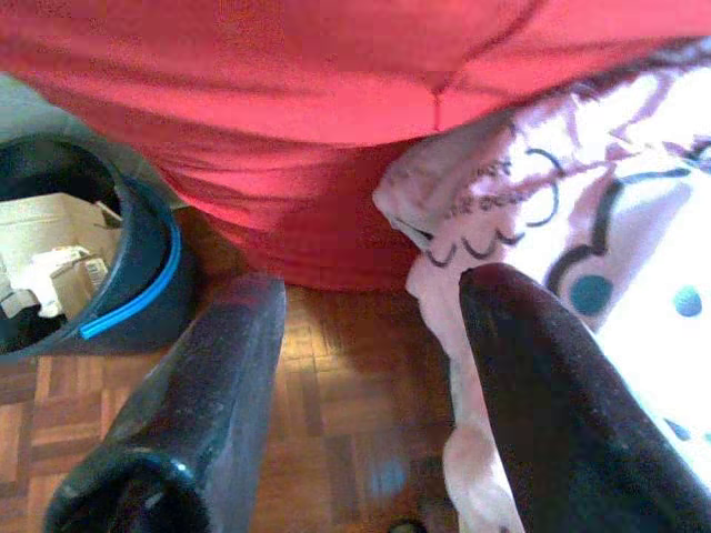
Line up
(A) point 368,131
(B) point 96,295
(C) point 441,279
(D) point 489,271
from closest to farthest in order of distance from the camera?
(D) point 489,271, (A) point 368,131, (C) point 441,279, (B) point 96,295

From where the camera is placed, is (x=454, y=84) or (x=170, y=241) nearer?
(x=454, y=84)

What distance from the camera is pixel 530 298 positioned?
8.0cm

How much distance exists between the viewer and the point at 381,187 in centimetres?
40.7

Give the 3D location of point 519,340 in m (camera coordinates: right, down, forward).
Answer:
(0.028, 0.013, 0.075)

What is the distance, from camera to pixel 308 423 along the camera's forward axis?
2.324ft

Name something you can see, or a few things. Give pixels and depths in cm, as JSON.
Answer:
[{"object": "pink patterned bedding", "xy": [601, 245], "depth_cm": 25.1}]

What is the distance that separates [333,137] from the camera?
281 mm

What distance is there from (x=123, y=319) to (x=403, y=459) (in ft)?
1.463

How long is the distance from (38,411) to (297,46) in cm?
84.4

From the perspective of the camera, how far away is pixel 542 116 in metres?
0.299

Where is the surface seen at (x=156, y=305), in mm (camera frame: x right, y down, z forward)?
(-266, 56, 607)

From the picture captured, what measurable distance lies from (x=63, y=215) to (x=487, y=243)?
62.5cm

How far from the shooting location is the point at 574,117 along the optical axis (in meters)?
0.296

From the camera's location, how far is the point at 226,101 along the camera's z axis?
0.771 feet

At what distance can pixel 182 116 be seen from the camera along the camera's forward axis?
0.241 m

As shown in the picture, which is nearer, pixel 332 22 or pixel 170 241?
pixel 332 22

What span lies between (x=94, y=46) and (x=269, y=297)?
16.6 cm
